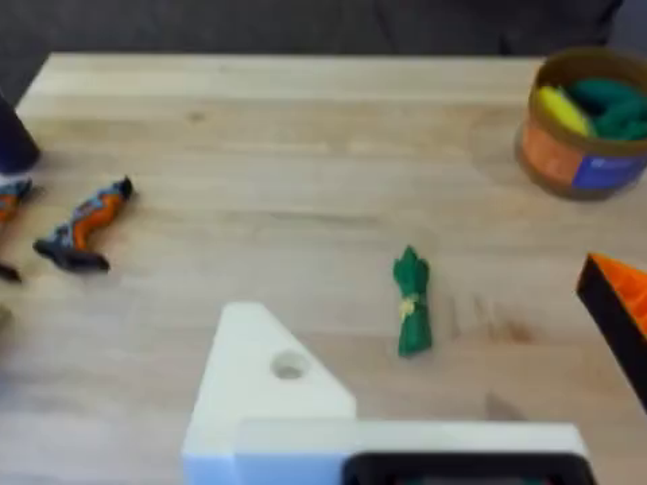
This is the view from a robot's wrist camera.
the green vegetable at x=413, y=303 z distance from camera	431 mm.
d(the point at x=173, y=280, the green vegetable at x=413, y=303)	238 mm.
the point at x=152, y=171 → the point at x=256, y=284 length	205 mm.
